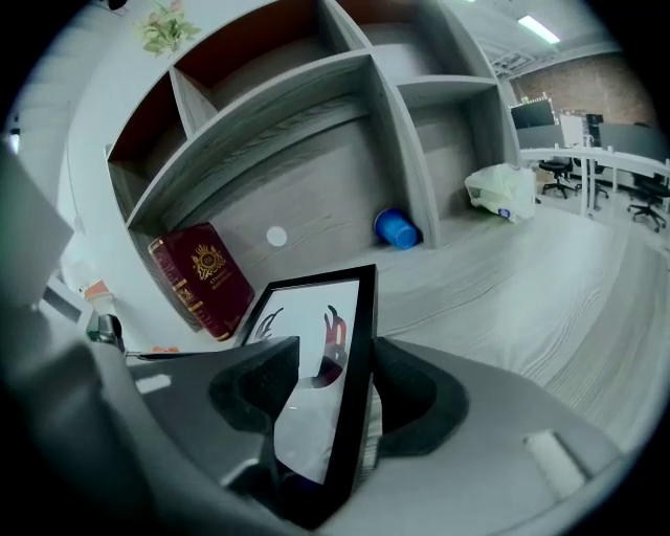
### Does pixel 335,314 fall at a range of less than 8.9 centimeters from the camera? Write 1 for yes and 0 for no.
0

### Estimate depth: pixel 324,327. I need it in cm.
Approx. 12.0 centimeters.

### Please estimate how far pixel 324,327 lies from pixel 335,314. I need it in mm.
Approx. 13 millimeters.

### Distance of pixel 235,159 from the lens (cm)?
Approx. 27.0 centimeters.

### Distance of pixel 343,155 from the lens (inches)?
Approx. 11.5 inches.

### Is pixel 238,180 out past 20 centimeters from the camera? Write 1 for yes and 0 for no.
1

